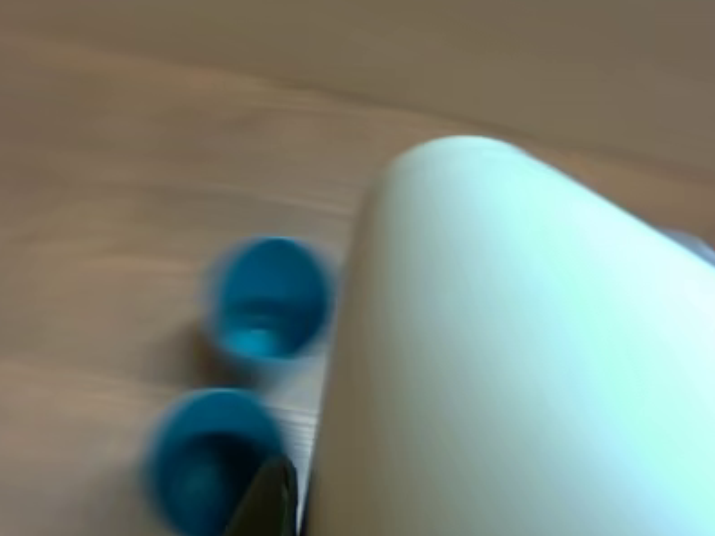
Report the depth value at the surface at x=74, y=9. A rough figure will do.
approximately 62 cm
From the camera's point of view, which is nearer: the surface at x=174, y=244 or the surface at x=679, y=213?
the surface at x=174, y=244
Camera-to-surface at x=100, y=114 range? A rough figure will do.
approximately 60 cm
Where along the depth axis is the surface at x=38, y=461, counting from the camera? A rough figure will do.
approximately 45 cm
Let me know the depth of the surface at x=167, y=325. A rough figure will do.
approximately 52 cm
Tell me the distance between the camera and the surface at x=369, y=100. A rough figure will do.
approximately 69 cm
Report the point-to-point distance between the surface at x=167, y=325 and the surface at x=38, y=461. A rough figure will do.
approximately 15 cm
